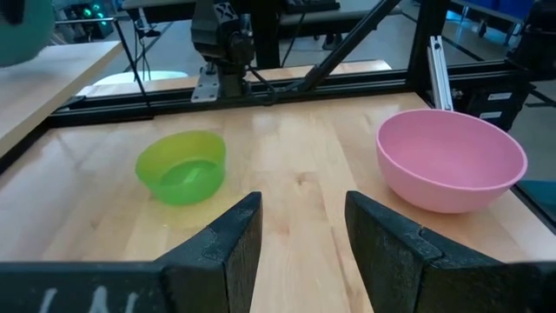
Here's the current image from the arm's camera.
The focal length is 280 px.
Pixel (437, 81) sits 48.8 cm from the camera.
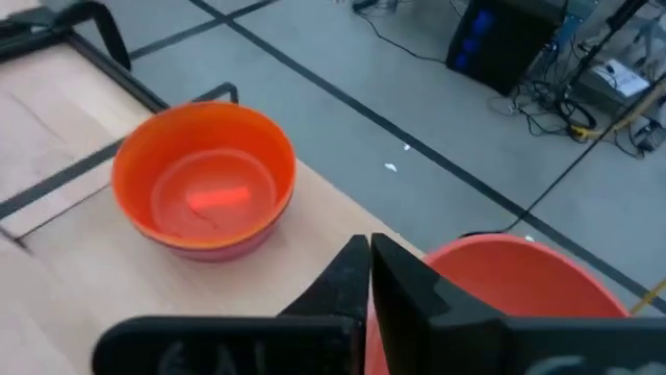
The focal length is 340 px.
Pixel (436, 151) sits 178.4 cm from the camera.
